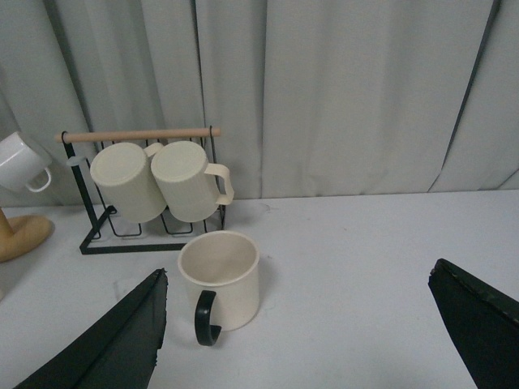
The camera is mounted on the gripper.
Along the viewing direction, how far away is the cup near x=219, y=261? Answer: Approximately 17.2 inches.
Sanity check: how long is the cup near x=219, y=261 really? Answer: Around 4.7 inches, longest side.
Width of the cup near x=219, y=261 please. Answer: Probably around 3.2 inches.
